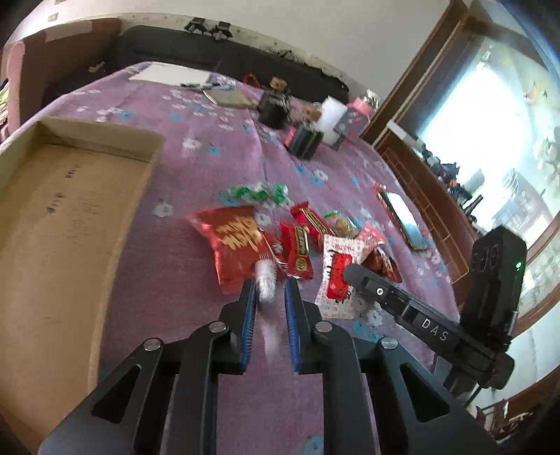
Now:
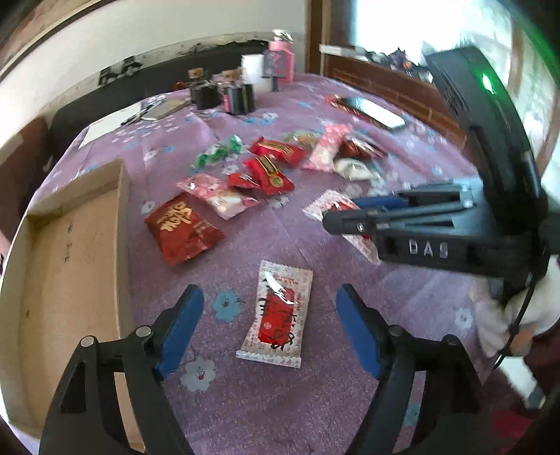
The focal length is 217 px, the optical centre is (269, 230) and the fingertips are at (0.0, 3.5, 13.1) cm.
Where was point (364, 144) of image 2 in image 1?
[388, 260]
